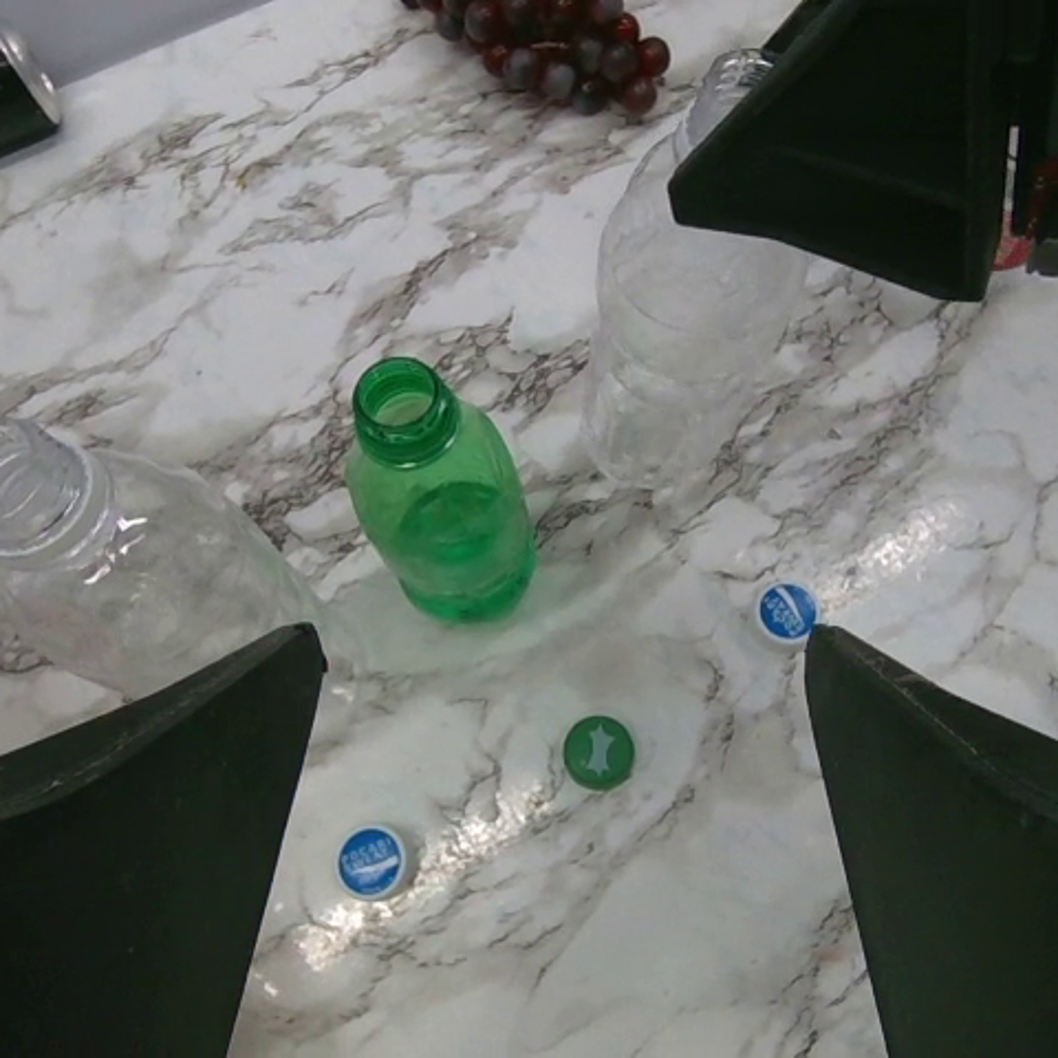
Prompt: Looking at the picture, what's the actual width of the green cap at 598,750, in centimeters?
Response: around 2.9 centimeters

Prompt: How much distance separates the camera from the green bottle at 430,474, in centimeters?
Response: around 26.6 centimeters

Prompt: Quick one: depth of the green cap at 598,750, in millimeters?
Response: around 353 millimeters

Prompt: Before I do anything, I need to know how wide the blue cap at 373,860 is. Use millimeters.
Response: around 27 millimeters

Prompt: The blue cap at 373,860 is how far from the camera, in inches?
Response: around 13.3 inches

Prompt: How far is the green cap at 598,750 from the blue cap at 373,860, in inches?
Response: around 3.9 inches

